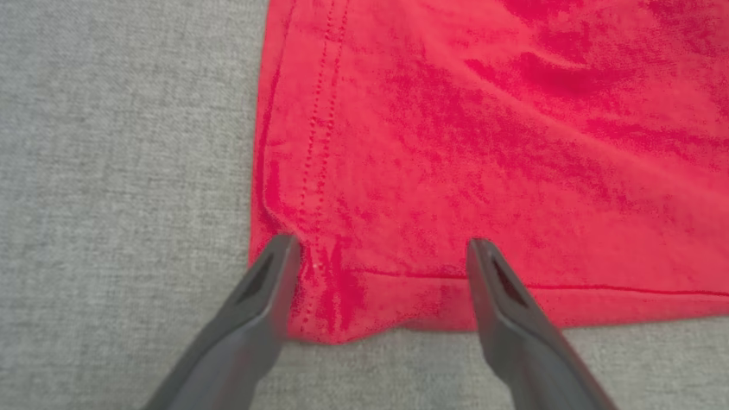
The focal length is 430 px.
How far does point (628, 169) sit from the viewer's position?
14.0cm

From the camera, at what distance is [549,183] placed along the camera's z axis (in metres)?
0.135

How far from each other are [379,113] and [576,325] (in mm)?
87

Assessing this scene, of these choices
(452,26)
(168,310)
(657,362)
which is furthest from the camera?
(452,26)

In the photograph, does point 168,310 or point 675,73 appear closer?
point 168,310

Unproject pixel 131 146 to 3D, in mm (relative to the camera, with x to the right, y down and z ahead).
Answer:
(-62, -16, 113)

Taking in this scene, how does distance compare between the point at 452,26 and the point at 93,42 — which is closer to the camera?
the point at 93,42

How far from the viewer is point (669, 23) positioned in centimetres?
15.5

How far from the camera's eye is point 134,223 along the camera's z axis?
0.105 metres

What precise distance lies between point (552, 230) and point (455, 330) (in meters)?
0.047

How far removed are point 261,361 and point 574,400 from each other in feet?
0.180

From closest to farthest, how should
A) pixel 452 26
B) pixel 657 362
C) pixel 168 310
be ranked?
pixel 168 310, pixel 657 362, pixel 452 26

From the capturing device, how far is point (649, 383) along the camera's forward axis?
11.7 cm

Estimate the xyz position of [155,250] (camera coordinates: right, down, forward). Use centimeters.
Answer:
(-5.2, 1.1, 10.4)

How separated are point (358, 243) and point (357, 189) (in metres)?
0.016

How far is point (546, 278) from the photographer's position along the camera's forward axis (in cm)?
12.4

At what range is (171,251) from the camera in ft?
0.343

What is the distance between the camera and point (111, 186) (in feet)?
0.354

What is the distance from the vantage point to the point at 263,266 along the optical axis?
92 mm

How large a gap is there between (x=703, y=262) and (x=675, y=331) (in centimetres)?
2.8

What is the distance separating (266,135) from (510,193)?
0.252ft

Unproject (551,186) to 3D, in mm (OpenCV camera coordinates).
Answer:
(60, -6, 135)
